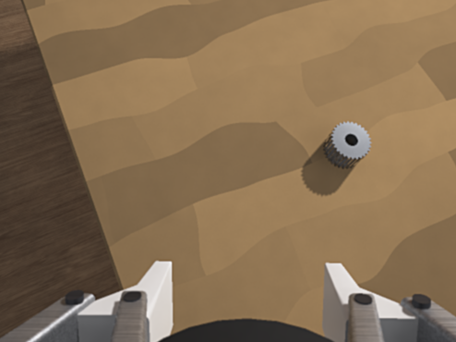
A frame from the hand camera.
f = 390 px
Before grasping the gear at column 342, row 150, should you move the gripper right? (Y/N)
Y

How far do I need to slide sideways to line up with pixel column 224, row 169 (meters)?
left 0.017 m

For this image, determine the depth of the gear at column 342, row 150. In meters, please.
about 0.269 m

